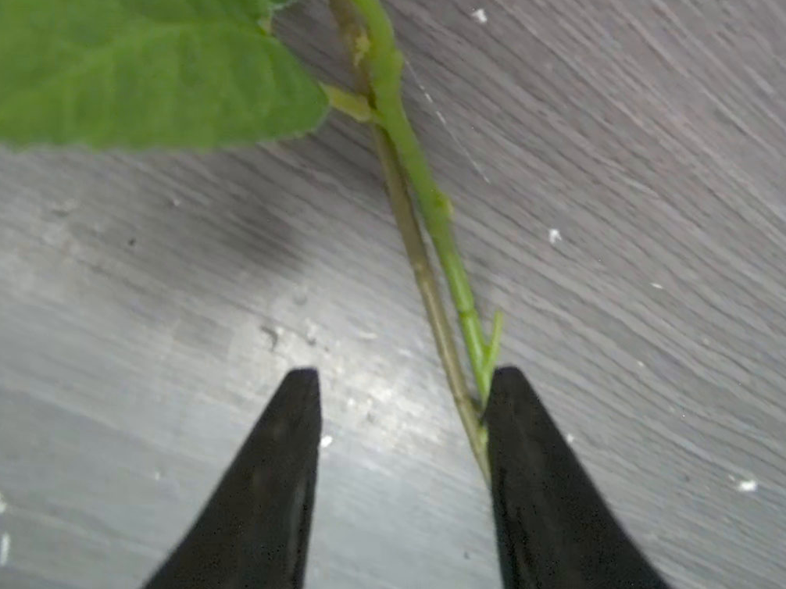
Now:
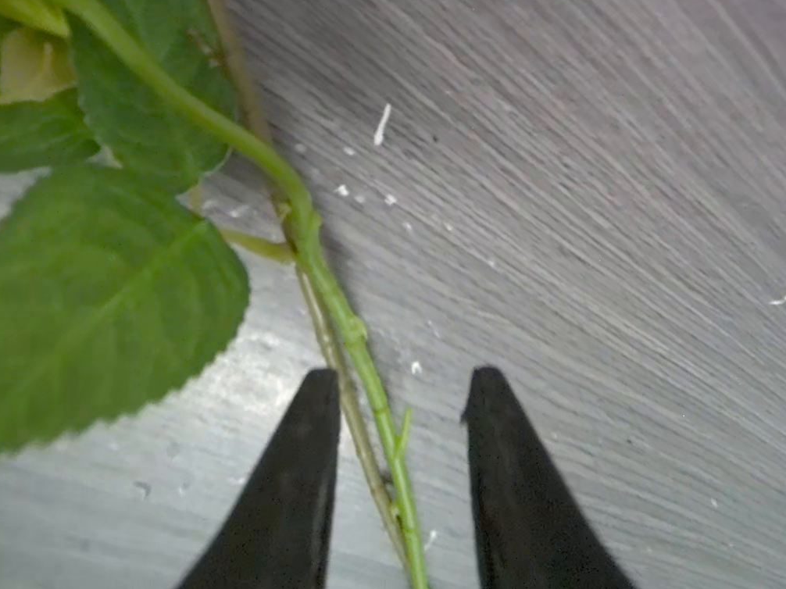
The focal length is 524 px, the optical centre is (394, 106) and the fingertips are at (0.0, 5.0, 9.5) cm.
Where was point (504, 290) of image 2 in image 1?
[653, 155]
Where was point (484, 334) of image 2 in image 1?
[630, 207]
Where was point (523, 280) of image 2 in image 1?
[674, 146]
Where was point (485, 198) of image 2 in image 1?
[634, 41]
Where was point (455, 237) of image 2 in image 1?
[600, 85]
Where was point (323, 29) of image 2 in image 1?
out of view
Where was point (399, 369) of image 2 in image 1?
[536, 235]
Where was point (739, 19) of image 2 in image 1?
out of view
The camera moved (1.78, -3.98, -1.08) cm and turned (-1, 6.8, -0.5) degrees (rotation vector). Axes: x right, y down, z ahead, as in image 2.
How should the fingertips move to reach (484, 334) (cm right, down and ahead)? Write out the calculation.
Same point in image 1: (630, 207)
Lens distortion: small
With the camera's turn undone = (630, 207) rotated by (1, -6.8, 0.5) degrees = (557, 195)
Disparity in y = 195 - 334 = -139 px
Pixels from centre = 195 - 106 = 89 px
Depth = (focal length · move down - pixels from centre · move ahead) / disparity = (524 · (-3.98) - 89 · (-1.08)) / (-139) = (-2085.52 - (-96.12)) / (-139) = -1989.4 / (-139) = 14.3 cm
Right of the camera ≈ 2.5 cm
Down from the camera ≈ 5.8 cm
From the fingertips = (right, down, depth) - fingertips = (2.5, 5.8, 14.3) - (0.0, 5.0, 9.5) = (2.5, 0.8, 4.8) cm
Between the fingers? no
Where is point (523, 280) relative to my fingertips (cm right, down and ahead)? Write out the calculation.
Same point in image 1: (674, 146)
Lens distortion: small
With the camera's turn undone = (674, 146) rotated by (1, -6.8, 0.5) degrees = (598, 137)
Disparity in y = 137 - 280 = -143 px
Pixels from centre = 137 - 106 = 31 px
Depth = (focal length · move down - pixels from centre · move ahead) / disparity = (524 · (-3.98) - 31 · (-1.08)) / (-143) = (-2085.52 - (-33.48)) / (-143) = -2052.04 / (-143) = 14.3 cm
Right of the camera ≈ 3.5 cm
Down from the camera ≈ 4.5 cm
From the fingertips = (right, down, depth) - fingertips = (3.5, 4.5, 14.3) - (0.0, 5.0, 9.5) = (3.5, -0.5, 4.8) cm
Between the fingers? no
